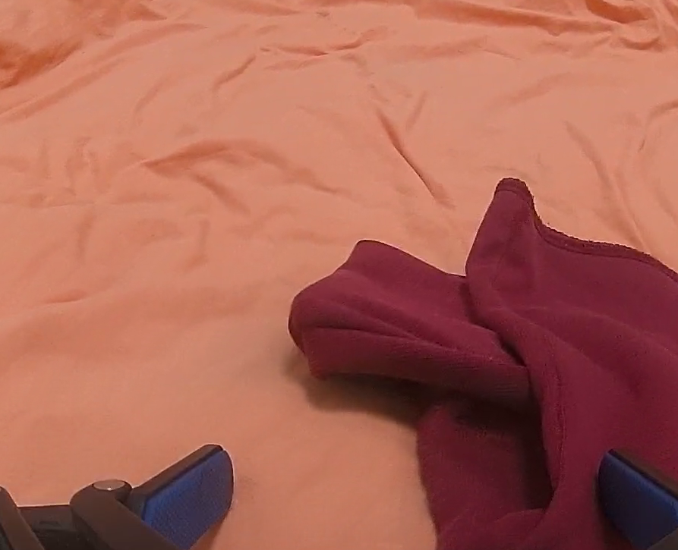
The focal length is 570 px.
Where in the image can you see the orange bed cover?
[181, 137]

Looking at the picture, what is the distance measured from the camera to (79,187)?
42.8 cm

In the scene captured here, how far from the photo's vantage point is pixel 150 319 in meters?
0.225

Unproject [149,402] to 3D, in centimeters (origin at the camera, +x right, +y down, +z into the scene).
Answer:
(-6.5, 4.2, 18.2)

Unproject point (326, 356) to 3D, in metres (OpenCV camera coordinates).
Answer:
(-0.004, 0.026, 0.184)

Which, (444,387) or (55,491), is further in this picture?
(444,387)

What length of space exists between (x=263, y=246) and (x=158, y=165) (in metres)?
0.143

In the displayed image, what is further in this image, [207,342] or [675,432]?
[207,342]

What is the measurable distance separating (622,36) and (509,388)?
32.45 inches

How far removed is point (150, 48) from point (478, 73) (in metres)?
0.415

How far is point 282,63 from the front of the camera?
65.1 centimetres

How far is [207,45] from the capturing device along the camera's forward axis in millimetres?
683

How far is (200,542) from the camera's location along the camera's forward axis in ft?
0.455

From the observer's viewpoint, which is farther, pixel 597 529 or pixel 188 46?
pixel 188 46

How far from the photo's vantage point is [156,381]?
0.192 meters

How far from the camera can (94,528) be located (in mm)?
80

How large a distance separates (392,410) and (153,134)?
1.301 ft

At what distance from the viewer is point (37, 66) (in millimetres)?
616
